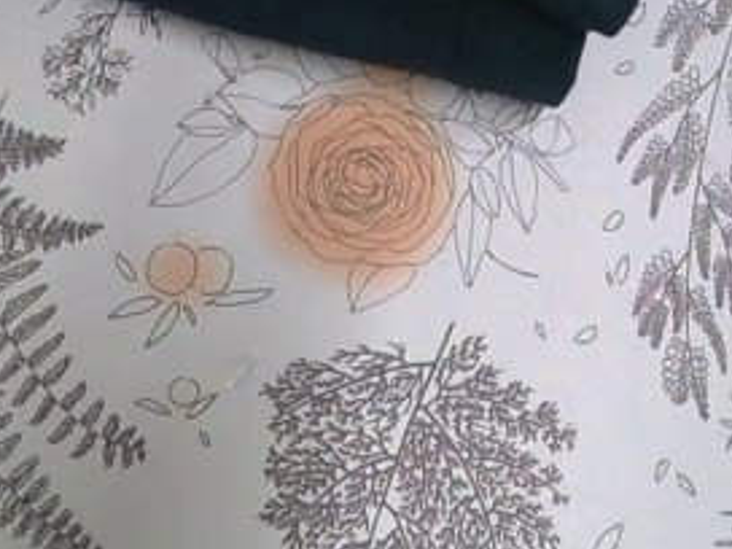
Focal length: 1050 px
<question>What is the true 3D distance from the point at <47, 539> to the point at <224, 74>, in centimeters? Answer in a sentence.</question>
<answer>From the point at <47, 539> to the point at <224, 74> it is 9.9cm.</answer>
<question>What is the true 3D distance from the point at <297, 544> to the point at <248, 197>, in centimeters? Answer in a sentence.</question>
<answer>From the point at <297, 544> to the point at <248, 197> it is 6.8cm.</answer>
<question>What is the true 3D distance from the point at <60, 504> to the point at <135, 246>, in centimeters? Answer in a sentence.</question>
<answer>From the point at <60, 504> to the point at <135, 246> it is 5.2cm.</answer>
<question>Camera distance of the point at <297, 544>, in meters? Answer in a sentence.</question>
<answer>In camera coordinates, the point at <297, 544> has a depth of 0.209m.</answer>
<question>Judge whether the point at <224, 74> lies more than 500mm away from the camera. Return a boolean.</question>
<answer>False</answer>
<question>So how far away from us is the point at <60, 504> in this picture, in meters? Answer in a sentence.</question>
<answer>Looking through the camera, the point at <60, 504> is about 0.201m away.</answer>
